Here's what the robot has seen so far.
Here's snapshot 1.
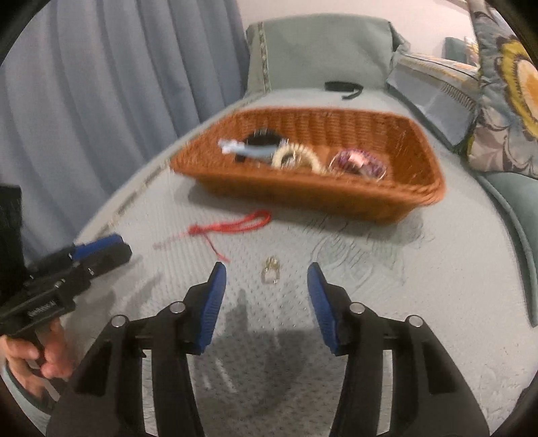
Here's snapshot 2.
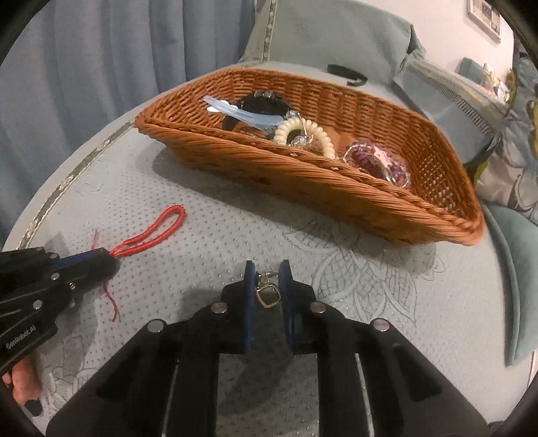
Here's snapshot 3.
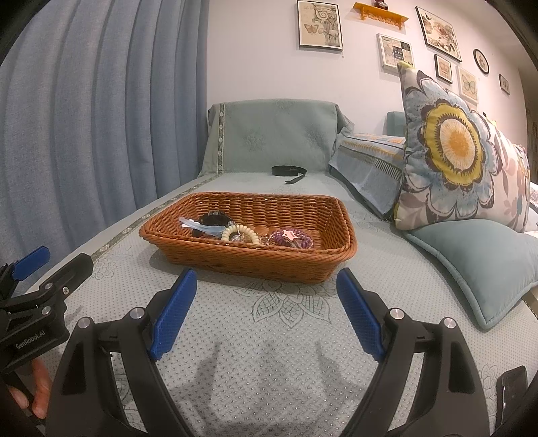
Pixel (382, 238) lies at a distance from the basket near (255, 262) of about 11 in.
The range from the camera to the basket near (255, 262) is 9 in.
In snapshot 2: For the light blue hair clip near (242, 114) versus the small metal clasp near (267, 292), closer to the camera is the small metal clasp.
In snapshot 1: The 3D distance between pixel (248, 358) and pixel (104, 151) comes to 23 in.
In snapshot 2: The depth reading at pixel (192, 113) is 8 in.
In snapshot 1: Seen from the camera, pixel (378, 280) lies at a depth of 6 in.
